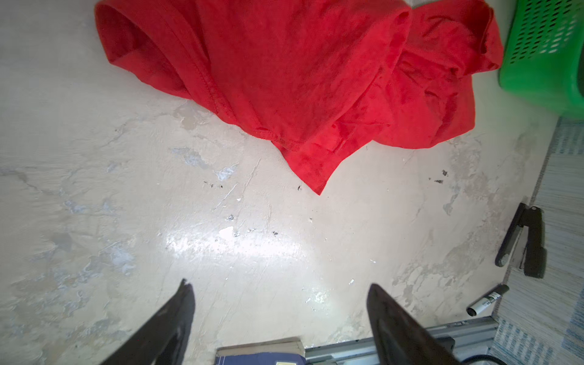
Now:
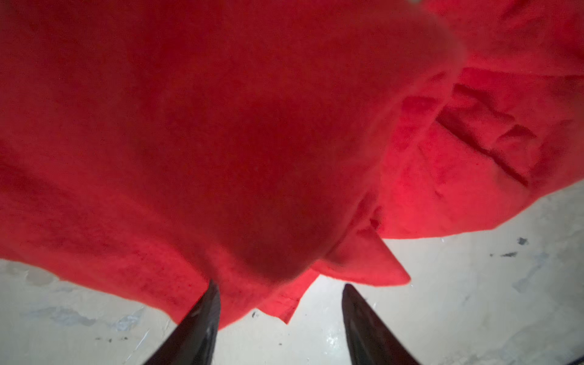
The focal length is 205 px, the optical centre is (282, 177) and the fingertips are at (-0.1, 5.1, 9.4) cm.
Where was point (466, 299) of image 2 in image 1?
[418, 211]
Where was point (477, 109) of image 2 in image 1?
[415, 72]
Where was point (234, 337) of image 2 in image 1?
[285, 204]
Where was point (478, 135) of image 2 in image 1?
[418, 82]
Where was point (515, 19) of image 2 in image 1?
[427, 37]
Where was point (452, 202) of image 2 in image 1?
[407, 119]
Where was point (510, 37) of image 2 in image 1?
[425, 43]
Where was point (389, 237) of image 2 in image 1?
[375, 139]
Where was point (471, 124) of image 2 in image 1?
[414, 77]
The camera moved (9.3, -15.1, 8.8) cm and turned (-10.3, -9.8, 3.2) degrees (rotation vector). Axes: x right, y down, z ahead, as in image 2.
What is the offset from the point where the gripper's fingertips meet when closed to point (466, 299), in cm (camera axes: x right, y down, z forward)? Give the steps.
Same point in image 1: (418, 211)
Lens distortion: small
Corrected for the turn = (418, 211) rotated by (10.3, 9.8, -3.2) degrees = (474, 166)
Parallax in y = 166 − 299 = -133 px
Pixels from centre = 166 − 177 = -11 px
Depth = (focal length × move down − pixels from centre × move ahead) / parallax = (205 × (-15.1) − (-11) × 8.8) / (-133) = (-3095.5 − (-96.8)) / (-133) = -2998.7 / (-133) = 22.5 cm
Right of the camera ≈ 20.3 cm
Down from the camera ≈ 12.6 cm
From the fingertips = (right, down, depth) − fingertips = (20.3, 12.6, 22.5) − (-0.1, 5.1, 9.4) = (20.4, 7.5, 13.1) cm
Would the fingertips close on that exact spot? no
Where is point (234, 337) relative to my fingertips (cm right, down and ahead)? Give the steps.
Same point in image 1: (285, 204)
Lens distortion: small
Corrected for the turn = (285, 204) rotated by (10.3, 9.8, -3.2) degrees = (321, 166)
Parallax in y = 166 − 337 = -171 px
Pixels from centre = 166 − 177 = -11 px
Depth = (focal length × move down − pixels from centre × move ahead) / parallax = (205 × (-15.1) − (-11) × 8.8) / (-171) = (-3095.5 − (-96.8)) / (-171) = -2998.7 / (-171) = 17.5 cm
Right of the camera ≈ -4.1 cm
Down from the camera ≈ 12.8 cm
From the fingertips = (right, down, depth) − fingertips = (-4.1, 12.8, 17.5) − (-0.1, 5.1, 9.4) = (-4.0, 7.7, 8.1) cm
Would the fingertips close on that exact spot? no
